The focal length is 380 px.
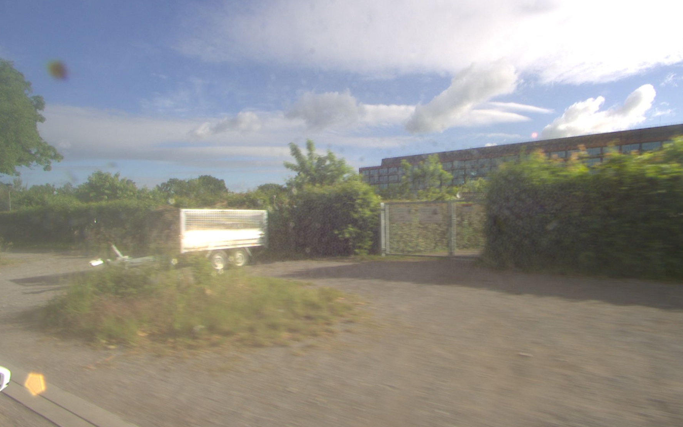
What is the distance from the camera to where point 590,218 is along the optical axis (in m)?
7.18

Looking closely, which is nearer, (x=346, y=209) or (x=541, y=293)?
(x=541, y=293)

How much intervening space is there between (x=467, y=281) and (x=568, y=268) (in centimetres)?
211

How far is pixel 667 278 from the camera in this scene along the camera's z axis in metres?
6.26

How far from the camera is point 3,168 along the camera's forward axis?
2925cm

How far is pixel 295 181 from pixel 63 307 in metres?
12.0

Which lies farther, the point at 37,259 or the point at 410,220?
the point at 37,259

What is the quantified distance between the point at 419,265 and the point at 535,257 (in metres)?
2.53

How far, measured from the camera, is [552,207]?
24.6 feet

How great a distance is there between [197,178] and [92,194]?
599 cm

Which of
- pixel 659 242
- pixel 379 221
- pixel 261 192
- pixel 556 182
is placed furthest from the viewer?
pixel 261 192

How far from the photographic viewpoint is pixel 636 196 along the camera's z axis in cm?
682

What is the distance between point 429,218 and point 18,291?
9.49 m

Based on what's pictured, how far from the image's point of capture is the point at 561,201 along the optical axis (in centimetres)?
751

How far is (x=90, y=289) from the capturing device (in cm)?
550

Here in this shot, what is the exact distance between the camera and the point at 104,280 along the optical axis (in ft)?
19.4

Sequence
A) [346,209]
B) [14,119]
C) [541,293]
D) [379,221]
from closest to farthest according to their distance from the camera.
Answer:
[541,293] < [346,209] < [379,221] < [14,119]

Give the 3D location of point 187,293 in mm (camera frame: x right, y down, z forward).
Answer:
(-2330, 1163, 5722)

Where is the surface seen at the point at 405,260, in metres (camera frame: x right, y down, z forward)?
(1.67, 1.17, 9.83)

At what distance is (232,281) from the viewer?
6.51 metres

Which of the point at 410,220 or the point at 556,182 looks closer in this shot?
the point at 556,182

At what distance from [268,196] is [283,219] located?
1.24 metres

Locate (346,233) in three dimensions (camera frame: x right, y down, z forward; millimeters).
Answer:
(148, 541, 10646)
